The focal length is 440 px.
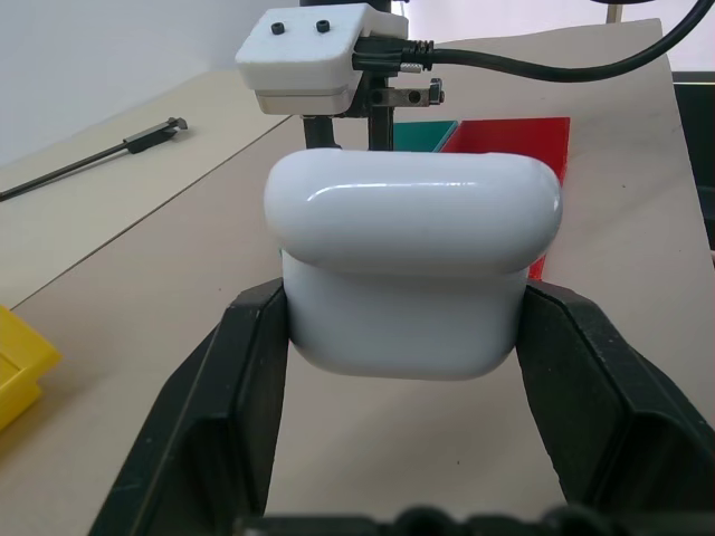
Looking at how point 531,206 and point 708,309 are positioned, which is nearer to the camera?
point 531,206

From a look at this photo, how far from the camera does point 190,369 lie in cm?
6.8

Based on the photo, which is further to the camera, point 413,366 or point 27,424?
point 27,424

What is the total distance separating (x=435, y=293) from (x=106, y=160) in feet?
1.751

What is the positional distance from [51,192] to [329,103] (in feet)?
1.335

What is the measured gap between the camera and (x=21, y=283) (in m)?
0.301

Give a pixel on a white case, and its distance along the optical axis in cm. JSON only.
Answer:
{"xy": [412, 262], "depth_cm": 7.2}

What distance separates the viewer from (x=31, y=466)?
6.87 inches

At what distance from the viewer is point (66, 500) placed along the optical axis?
0.159 meters

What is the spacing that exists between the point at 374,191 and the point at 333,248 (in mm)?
11

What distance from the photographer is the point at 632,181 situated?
264 mm

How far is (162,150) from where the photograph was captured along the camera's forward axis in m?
0.489

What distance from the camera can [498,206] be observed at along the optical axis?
6.7 centimetres

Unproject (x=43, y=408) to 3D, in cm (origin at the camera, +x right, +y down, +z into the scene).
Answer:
(-14.4, 6.1, 20.0)

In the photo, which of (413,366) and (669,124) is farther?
(669,124)

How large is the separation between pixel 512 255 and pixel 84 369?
0.731ft

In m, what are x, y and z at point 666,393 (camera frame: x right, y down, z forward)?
(0.044, 0.017, 0.062)

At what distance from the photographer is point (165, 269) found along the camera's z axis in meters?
0.280
